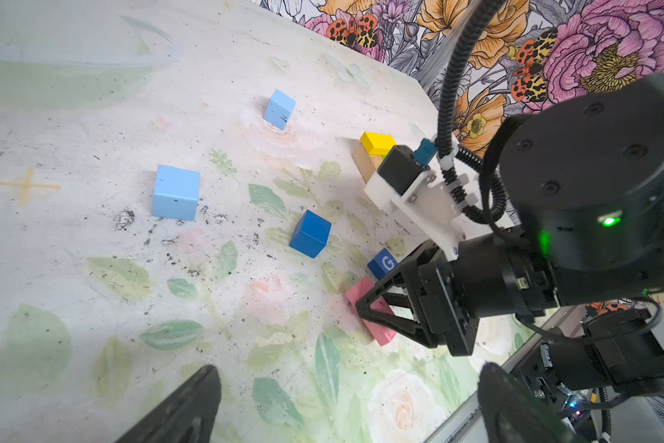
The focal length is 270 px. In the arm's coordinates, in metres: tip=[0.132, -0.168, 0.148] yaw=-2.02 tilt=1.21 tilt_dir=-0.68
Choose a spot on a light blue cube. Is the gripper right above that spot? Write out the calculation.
Light blue cube: at (177, 182)
Going straight down, the gripper lands at: (243, 423)
Gap right in the image ≈ -0.097 m
Gap up in the image ≈ 0.148 m
Image right, in the arm's axes = (cos(yaw), sin(yaw)) = (cos(-2.02), sin(-2.02)) = (-0.434, -0.901)
Image up, in the arm's axes = (-sin(yaw), cos(yaw)) = (0.901, -0.434)
Move = gap right × image right + gap up × image up = -0.097 × (-0.434, -0.901) + 0.148 × (0.901, -0.434) = (0.175, 0.023) m
Goal = tip + move = (0.132, -0.168) + (0.175, 0.023) = (0.307, -0.145) m
Length of the move = √(0.175² + 0.023²) = 0.177 m
Lined up (within 0.02 m)? 0.177 ≥ 0.02, so no
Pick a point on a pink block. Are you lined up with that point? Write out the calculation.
Pink block: at (383, 334)
Going straight down, the gripper lands at: (243, 423)
Gap right in the image ≈ 0.108 m
Gap up in the image ≈ 0.069 m
Image right, in the arm's axes = (cos(yaw), sin(yaw)) = (cos(-2.02), sin(-2.02)) = (-0.434, -0.901)
Image up, in the arm's axes = (-sin(yaw), cos(yaw)) = (0.901, -0.434)
Move = gap right × image right + gap up × image up = 0.108 × (-0.434, -0.901) + 0.069 × (0.901, -0.434) = (0.015, -0.127) m
Goal = tip + move = (0.132, -0.168) + (0.015, -0.127) = (0.147, -0.295) m
Length of the move = √(0.015² + (-0.127)²) = 0.128 m
Lined up (within 0.02 m)? 0.128 ≥ 0.02, so no
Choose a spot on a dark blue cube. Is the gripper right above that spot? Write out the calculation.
Dark blue cube: at (309, 240)
Going straight down, the gripper lands at: (243, 423)
Gap right in the image ≈ 0.023 m
Gap up in the image ≈ 0.141 m
Image right, in the arm's axes = (cos(yaw), sin(yaw)) = (cos(-2.02), sin(-2.02)) = (-0.434, -0.901)
Image up, in the arm's axes = (-sin(yaw), cos(yaw)) = (0.901, -0.434)
Move = gap right × image right + gap up × image up = 0.023 × (-0.434, -0.901) + 0.141 × (0.901, -0.434) = (0.117, -0.082) m
Goal = tip + move = (0.132, -0.168) + (0.117, -0.082) = (0.249, -0.250) m
Length of the move = √(0.117² + (-0.082)²) = 0.143 m
Lined up (within 0.02 m)? 0.143 ≥ 0.02, so no
